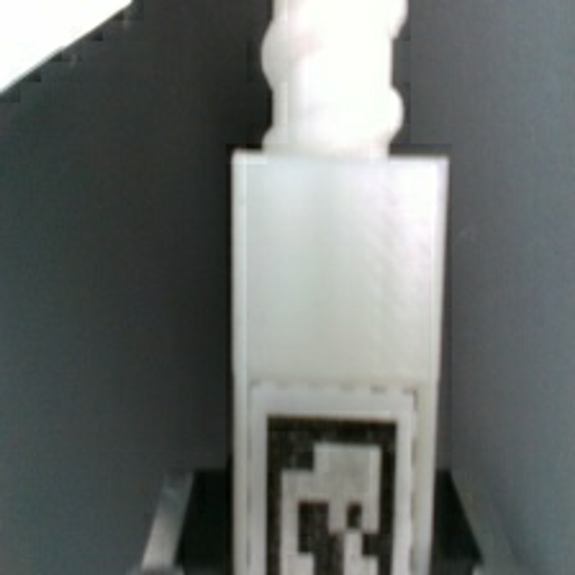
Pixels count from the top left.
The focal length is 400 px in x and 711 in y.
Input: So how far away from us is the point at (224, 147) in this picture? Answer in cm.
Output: 11.4cm.
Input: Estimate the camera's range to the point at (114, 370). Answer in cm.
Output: 12.1cm.
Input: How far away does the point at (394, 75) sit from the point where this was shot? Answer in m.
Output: 0.109m.
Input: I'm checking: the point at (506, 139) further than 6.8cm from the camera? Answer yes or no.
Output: Yes.
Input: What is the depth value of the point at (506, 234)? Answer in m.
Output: 0.110m.
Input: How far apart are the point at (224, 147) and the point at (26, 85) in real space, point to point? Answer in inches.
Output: 2.3in.
